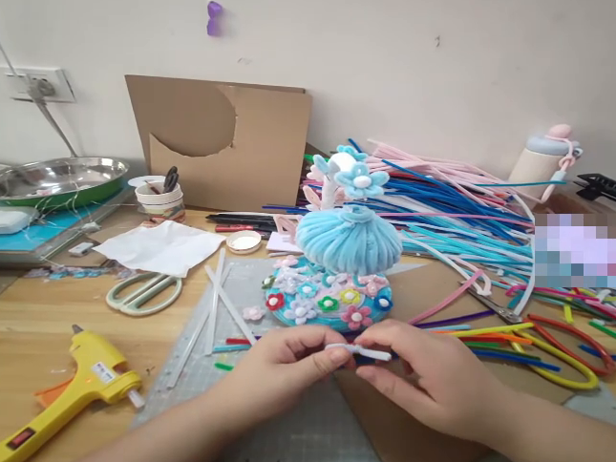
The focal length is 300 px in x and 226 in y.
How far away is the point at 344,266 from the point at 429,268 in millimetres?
263

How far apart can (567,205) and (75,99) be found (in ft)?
3.214

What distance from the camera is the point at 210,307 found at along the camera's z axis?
0.396 metres

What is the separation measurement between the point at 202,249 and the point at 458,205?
44.9cm

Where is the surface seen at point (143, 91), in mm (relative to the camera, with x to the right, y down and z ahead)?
(-277, -312, 496)

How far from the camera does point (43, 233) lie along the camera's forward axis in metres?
0.462

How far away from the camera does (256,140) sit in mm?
527

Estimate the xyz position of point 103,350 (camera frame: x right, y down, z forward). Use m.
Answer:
(-0.210, 0.161, 0.338)

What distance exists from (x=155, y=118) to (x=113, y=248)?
0.303 m

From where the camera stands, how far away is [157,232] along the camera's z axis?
508mm

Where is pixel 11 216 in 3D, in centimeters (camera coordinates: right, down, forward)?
(-43.8, -3.0, 46.7)

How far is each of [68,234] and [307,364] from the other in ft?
1.489

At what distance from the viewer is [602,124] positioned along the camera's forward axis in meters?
0.525

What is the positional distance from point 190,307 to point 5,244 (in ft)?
0.925

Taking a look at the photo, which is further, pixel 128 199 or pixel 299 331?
pixel 128 199

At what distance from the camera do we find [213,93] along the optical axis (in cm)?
48.4

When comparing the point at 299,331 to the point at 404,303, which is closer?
the point at 299,331

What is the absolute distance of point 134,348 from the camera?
1.182 feet

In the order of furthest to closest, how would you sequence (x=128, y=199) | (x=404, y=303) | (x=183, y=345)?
(x=128, y=199) → (x=404, y=303) → (x=183, y=345)

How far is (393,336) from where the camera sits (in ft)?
0.775

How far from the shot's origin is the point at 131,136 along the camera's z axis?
572 millimetres

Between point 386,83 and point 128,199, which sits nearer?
point 386,83

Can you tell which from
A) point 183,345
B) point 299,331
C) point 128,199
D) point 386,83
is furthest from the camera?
point 128,199
